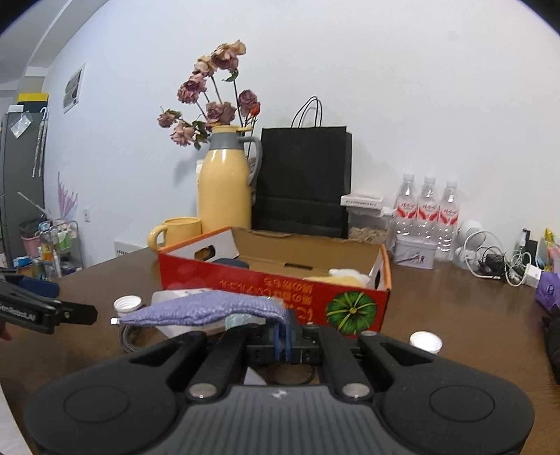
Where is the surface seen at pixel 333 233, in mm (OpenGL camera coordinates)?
(136, 48, -659)

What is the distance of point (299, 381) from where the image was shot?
0.749 ft

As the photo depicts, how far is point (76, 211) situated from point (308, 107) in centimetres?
171.3

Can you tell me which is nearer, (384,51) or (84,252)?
(384,51)

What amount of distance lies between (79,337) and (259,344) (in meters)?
0.303

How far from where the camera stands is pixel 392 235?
65.6 cm

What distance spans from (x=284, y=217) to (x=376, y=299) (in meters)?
0.474

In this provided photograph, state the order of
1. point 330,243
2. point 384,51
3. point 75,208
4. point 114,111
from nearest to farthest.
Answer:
1. point 330,243
2. point 384,51
3. point 114,111
4. point 75,208

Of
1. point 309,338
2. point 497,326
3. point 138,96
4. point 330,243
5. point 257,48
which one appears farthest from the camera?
point 138,96

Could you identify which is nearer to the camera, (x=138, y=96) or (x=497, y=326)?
(x=497, y=326)

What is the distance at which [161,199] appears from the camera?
3.411 ft

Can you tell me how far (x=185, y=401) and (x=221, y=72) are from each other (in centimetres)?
103.1

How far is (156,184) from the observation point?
1033 mm

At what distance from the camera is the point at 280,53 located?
68.6cm

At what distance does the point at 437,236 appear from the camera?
61.2cm

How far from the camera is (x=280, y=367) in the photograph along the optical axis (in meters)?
0.247

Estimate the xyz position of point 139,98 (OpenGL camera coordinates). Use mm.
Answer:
(-688, 751, -970)

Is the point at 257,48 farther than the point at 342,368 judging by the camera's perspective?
Yes

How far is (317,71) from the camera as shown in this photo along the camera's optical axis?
2.175 ft

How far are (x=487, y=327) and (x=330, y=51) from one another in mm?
831

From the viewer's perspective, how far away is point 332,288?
286 millimetres

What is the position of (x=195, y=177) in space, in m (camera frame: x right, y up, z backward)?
(-0.329, 0.287, -0.941)

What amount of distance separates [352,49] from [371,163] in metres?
0.383
